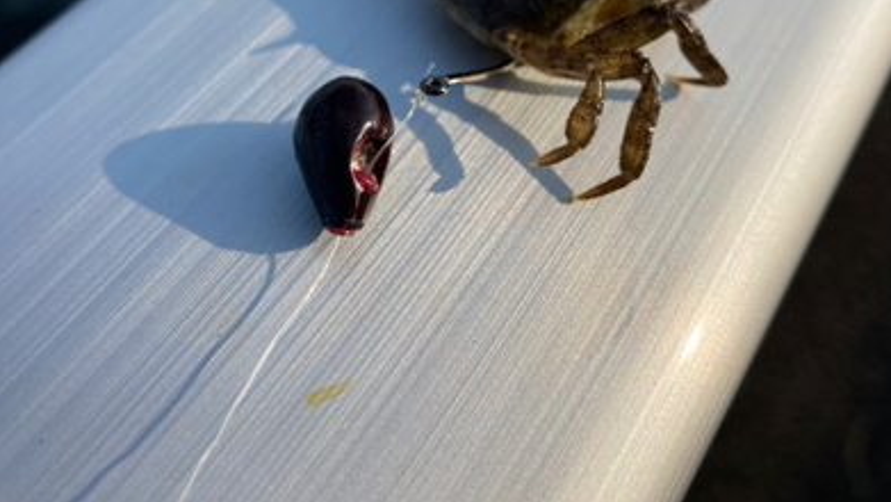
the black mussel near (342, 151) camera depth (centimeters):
13.4
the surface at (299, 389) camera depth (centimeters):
12.6
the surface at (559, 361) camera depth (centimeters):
13.1
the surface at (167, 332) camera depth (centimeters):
13.0
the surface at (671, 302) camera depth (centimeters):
13.7
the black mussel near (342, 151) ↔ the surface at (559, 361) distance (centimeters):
3.6
